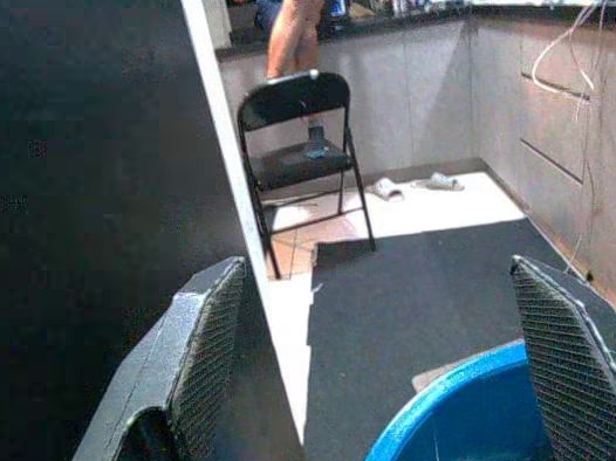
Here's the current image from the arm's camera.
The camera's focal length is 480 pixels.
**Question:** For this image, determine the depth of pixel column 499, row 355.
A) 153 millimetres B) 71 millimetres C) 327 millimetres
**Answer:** C

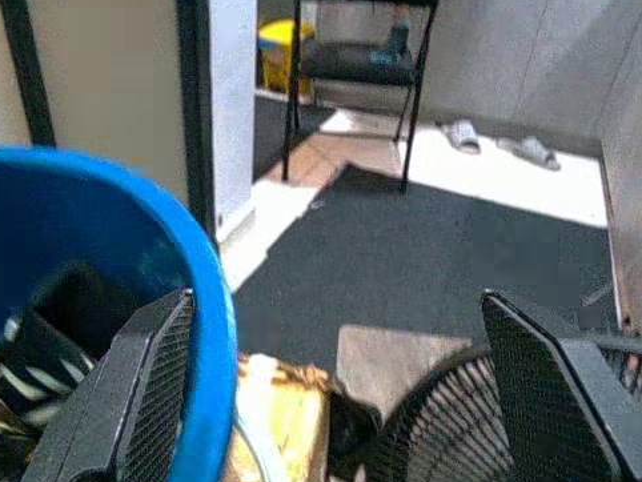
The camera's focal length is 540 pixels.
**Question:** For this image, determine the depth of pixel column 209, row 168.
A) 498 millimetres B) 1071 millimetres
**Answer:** B

